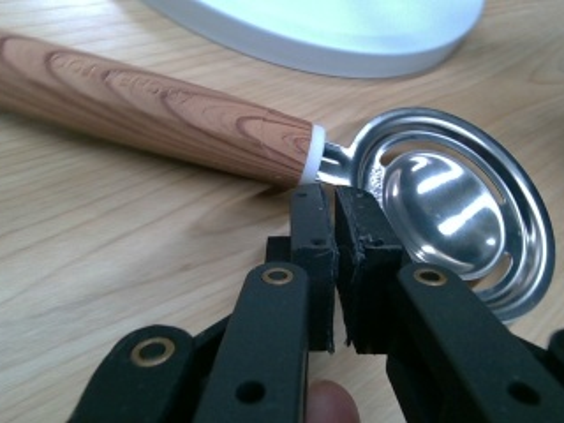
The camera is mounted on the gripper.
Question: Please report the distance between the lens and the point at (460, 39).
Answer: Estimated at 0.169 m.

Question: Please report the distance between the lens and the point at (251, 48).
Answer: Estimated at 0.135 m.

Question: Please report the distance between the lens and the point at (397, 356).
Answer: Estimated at 0.062 m.

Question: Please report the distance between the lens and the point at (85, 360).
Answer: Estimated at 0.083 m.

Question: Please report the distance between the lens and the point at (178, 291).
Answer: Estimated at 0.095 m.

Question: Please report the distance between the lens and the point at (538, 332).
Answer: Estimated at 0.113 m.

